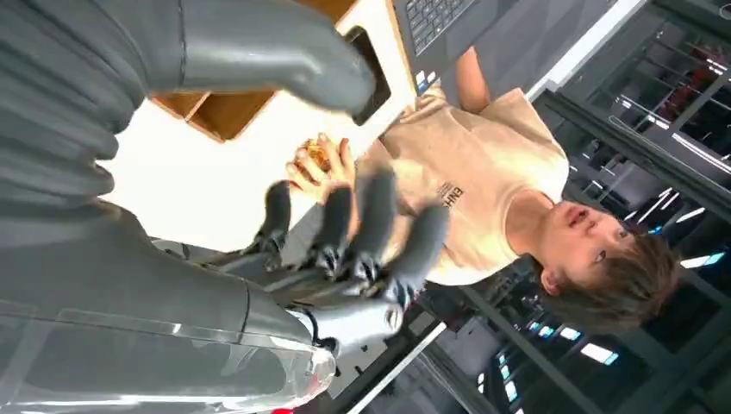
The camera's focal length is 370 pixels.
**Question:** Is the spot at pixel x=535, y=155 nearer to the point the photo was taken from than the spot at pixel x=240, y=241?
**Answer:** Nope

**Question:** Please tell me whether the spot at pixel x=687, y=291 or the spot at pixel x=388, y=365 is farther from the camera.
**Answer:** The spot at pixel x=687, y=291

**Question:** I'd like the distance from the camera to the spot at pixel x=521, y=167. (Unit: centimetres)
**Answer:** 79.7 centimeters

**Question:** From the spot at pixel x=535, y=155, how far is the spot at pixel x=687, y=291, in centimetres?
**Answer:** 304.3 centimeters

**Question:** What's the distance to the spot at pixel x=510, y=159 from the camera position, in centimetres?
**Answer:** 80.7 centimeters

**Question:** I want to know how far the spot at pixel x=456, y=253 is from the camera. (Unit: centimetres)
**Answer:** 82.1 centimeters

